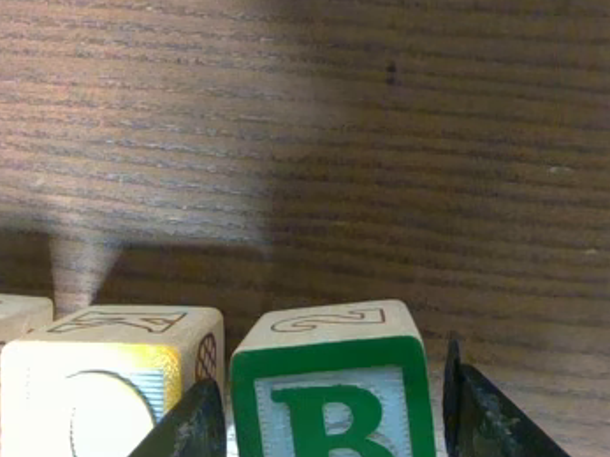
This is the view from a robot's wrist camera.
**Is the cube located at (101,371) located at the right of the gripper, in this picture? Return a boolean.**
false

**Report the horizontal and vertical correction that brings the gripper in line with the block located at (331,389). I need it in millimetres.**
right 1 millimetre; up 13 millimetres

**Up or down from the gripper's aim in the wrist cam: how far to the cube located at (101,371) (millimetres)?**
up 13 millimetres

